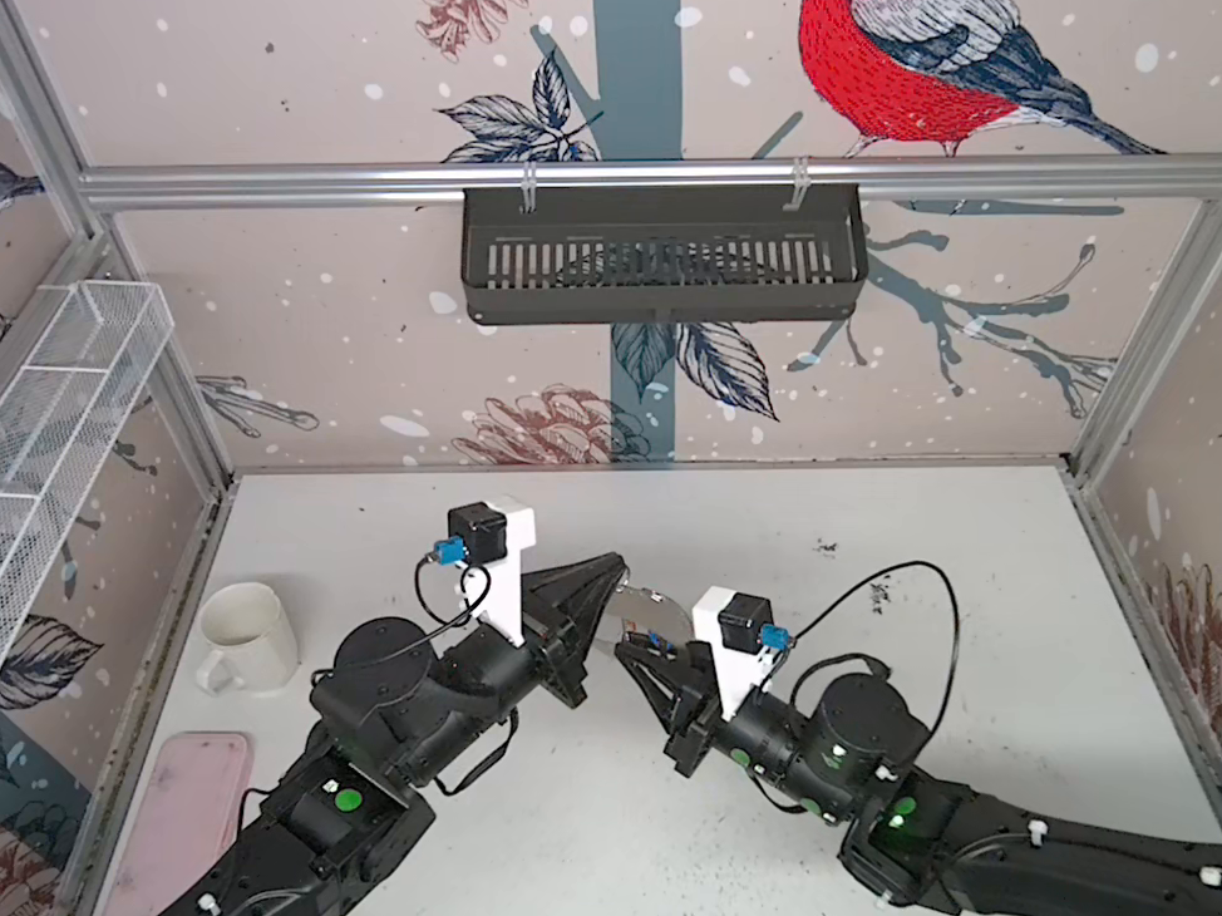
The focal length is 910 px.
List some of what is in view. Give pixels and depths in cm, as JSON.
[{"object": "white ceramic mug", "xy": [245, 628], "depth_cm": 101.2}]
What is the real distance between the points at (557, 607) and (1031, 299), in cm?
80.9
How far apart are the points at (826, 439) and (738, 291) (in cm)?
27.9
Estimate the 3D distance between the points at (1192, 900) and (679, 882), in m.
0.493
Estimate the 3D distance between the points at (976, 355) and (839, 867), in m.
0.666
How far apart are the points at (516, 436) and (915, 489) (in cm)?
57.9
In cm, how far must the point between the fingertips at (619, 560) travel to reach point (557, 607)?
7.6
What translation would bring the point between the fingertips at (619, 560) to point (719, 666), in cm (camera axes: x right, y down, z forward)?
6.9, 7.3, -2.9
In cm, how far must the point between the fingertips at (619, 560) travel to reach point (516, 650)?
10.9
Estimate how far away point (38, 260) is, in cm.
95.6
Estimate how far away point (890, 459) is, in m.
1.285
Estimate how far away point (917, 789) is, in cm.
63.6
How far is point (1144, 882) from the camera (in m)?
0.495
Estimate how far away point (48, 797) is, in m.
0.924
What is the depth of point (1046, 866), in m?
0.534
